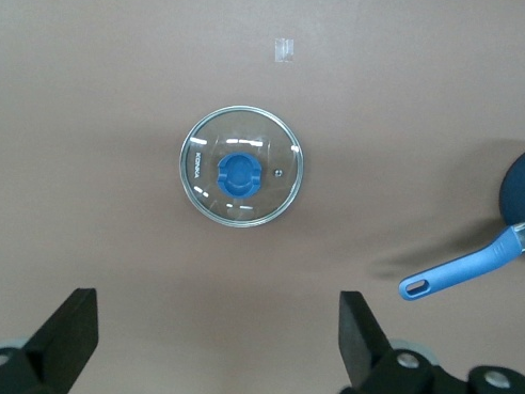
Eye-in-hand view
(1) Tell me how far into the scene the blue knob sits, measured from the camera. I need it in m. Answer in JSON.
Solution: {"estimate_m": 0.529}
